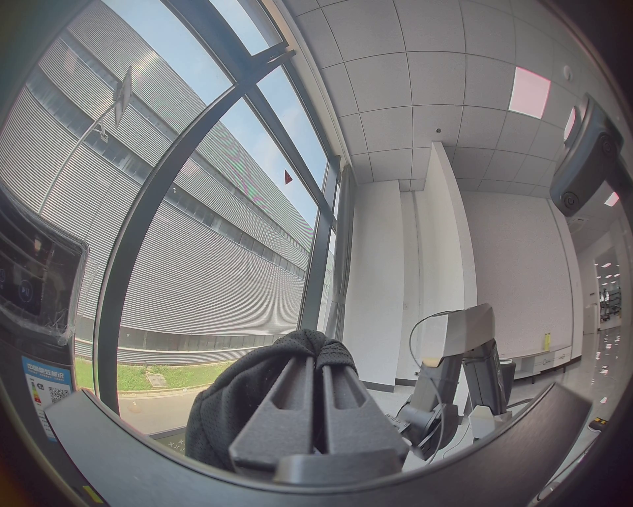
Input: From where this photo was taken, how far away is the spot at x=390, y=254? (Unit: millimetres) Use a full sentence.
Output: Along the camera's viewing axis, the spot at x=390, y=254 is 1900 millimetres out.
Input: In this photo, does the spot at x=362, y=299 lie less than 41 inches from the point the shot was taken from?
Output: No.
